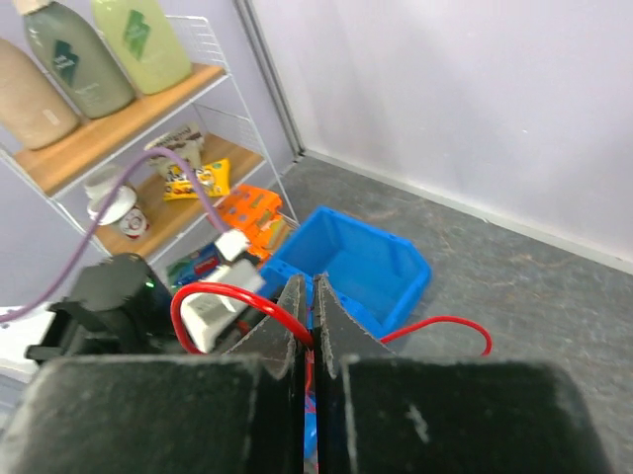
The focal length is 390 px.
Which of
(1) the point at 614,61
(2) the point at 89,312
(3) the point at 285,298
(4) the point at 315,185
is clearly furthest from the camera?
(4) the point at 315,185

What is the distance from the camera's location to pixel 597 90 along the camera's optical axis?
1.645ft

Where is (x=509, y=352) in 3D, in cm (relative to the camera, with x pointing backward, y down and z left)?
(-59.1, 17.7, -30.1)

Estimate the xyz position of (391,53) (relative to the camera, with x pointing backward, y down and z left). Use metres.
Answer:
(-0.685, -0.328, -0.136)

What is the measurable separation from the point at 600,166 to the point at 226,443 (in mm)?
697

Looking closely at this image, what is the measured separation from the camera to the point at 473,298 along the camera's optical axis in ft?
2.180

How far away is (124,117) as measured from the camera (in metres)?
0.538

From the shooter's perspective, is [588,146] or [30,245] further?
[30,245]

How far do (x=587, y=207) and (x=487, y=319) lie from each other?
0.245m

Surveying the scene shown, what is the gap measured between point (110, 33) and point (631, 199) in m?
0.769

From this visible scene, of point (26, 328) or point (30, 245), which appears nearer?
point (26, 328)

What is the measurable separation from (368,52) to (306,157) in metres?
0.386

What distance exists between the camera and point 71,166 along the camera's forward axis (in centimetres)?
47.9

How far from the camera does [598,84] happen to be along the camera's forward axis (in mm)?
495

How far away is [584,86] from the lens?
1.669 feet

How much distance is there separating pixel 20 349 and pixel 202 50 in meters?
0.462

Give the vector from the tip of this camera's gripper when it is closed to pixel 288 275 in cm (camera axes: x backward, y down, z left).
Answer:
(-51.6, 4.6, 4.3)

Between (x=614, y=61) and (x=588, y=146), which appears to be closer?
(x=614, y=61)

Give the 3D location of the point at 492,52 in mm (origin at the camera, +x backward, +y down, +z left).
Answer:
(-563, -272, -261)

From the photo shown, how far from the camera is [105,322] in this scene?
0.288m

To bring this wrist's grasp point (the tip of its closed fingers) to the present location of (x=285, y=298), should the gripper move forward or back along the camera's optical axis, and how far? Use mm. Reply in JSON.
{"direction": "back", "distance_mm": 33}

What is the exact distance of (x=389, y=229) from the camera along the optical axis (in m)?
0.815

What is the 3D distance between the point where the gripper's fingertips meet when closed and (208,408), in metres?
0.118

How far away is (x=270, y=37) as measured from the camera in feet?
2.880

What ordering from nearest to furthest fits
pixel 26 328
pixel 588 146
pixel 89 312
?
1. pixel 89 312
2. pixel 26 328
3. pixel 588 146

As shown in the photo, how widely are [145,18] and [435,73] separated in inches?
17.77

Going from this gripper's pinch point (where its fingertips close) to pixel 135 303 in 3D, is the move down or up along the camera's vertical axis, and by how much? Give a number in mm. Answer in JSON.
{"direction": "down", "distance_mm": 32}
